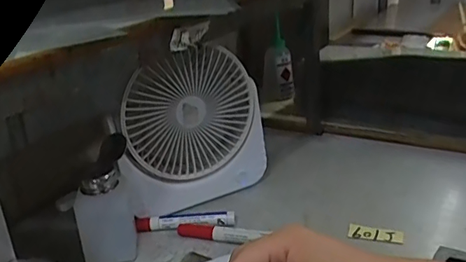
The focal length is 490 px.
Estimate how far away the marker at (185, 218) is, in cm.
55.9
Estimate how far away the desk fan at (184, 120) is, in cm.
58.3
